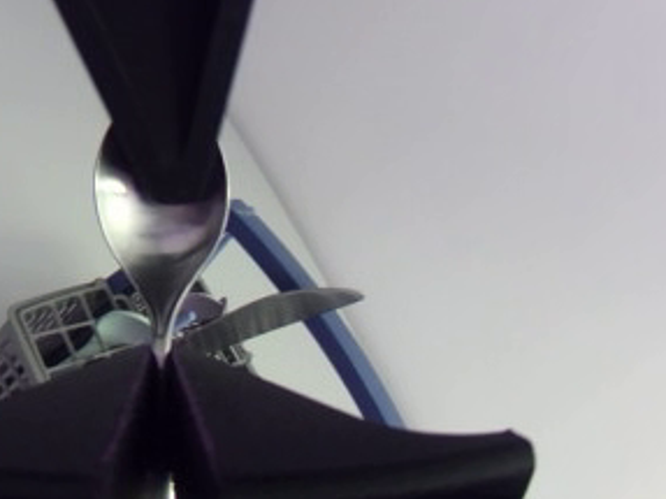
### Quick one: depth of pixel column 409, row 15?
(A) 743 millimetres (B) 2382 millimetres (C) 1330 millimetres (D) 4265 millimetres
A

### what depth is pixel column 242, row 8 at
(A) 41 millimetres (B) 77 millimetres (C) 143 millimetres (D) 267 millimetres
B

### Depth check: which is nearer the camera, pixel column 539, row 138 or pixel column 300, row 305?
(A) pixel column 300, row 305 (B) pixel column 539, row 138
A

